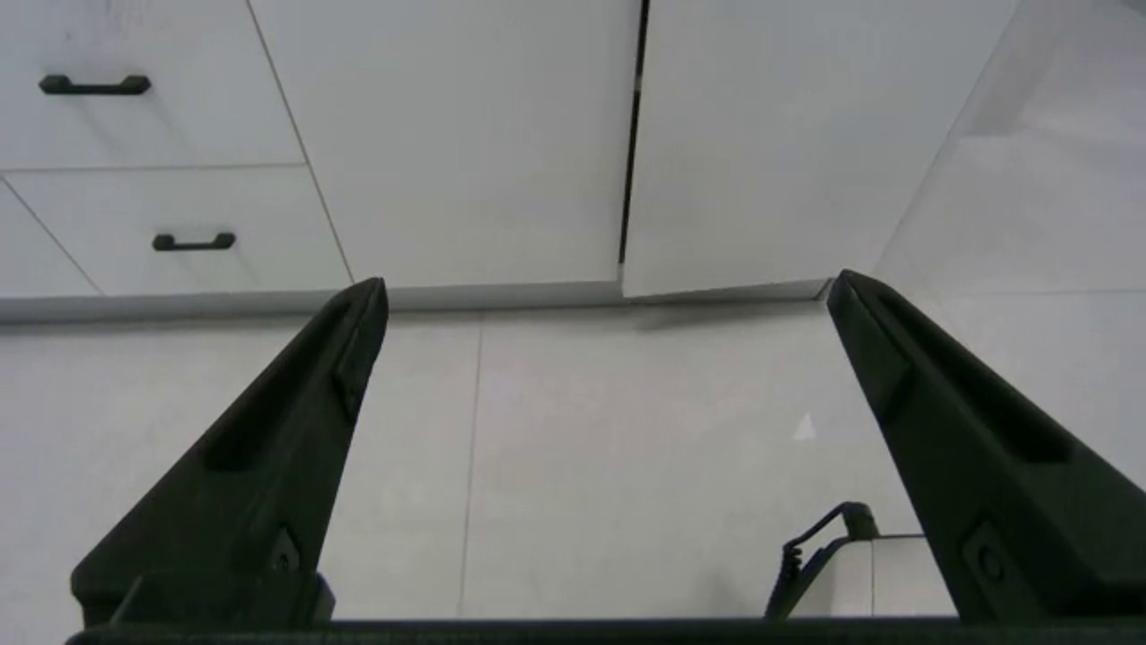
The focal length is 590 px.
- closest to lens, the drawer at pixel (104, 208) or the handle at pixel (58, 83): handle
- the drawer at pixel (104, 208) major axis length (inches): 14.4
